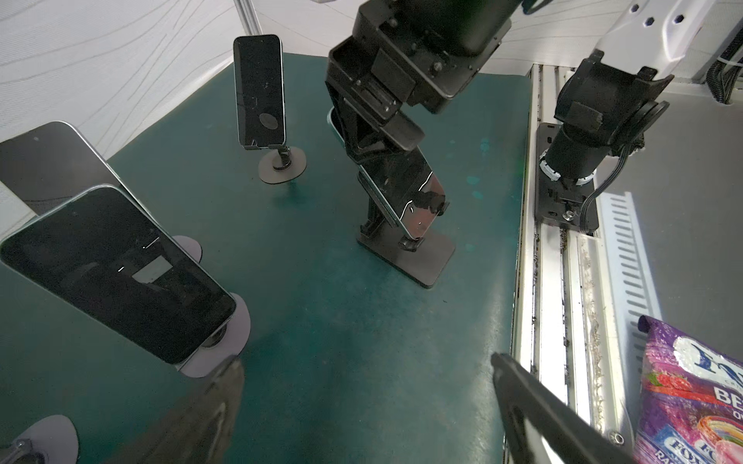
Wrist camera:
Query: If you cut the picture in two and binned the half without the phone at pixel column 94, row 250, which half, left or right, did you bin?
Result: right
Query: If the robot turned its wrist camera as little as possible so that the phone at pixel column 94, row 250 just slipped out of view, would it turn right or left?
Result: right
